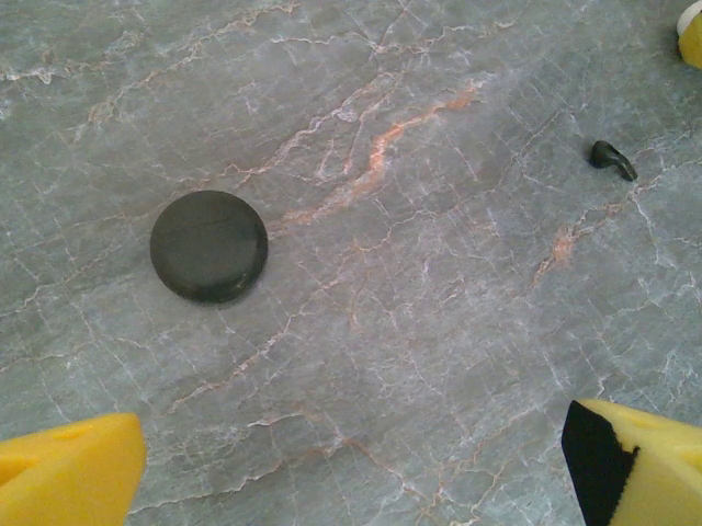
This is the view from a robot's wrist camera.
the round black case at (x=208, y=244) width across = 4.9 centimetres.
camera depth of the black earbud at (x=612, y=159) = 24.2 centimetres.
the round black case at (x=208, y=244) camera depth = 18.1 centimetres.
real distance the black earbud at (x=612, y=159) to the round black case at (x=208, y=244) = 22.3 centimetres.
